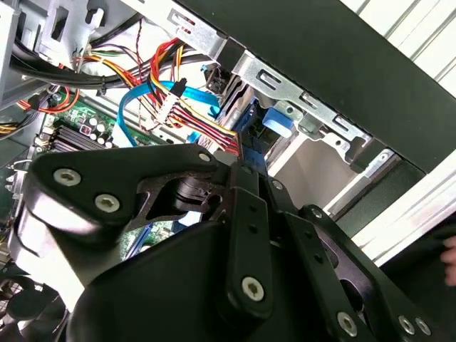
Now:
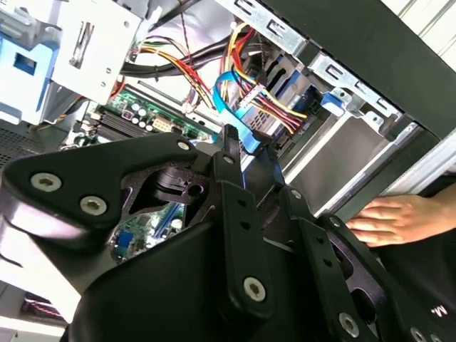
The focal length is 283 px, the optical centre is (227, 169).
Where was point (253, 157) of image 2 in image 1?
hidden
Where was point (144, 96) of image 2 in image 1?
[106, 110]
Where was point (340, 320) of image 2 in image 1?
on the gripper
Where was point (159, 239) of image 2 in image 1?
hidden
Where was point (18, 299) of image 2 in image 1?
out of view
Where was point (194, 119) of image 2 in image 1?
[161, 137]
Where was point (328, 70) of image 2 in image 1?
[260, 76]
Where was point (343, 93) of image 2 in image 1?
[290, 108]
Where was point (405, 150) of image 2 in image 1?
[378, 185]
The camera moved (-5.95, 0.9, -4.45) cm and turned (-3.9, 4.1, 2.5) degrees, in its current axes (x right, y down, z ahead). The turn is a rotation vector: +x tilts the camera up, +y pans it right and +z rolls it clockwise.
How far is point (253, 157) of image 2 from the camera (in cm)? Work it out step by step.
Match in image 1: hidden, so can't triangulate
Estimated depth ≈ 15.7 cm
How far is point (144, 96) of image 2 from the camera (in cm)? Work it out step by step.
Match in image 1: (106, 110)
Lens distortion: small
Corrected for the turn = (106, 110) rotated by (3.9, -4.1, -2.5) degrees = (76, 93)
Parallax in x = 76 - 144 = -68 px
Pixels from centre = 76 - 227 = -151 px
Depth = (focal length * move right - pixels from centre * move ahead) / parallax = (283 * (-5.95) - (-151) * (-4.45)) / (-68) = (-1683.85 - 671.95) / (-68) = -2355.8 / (-68) = 34.6 cm
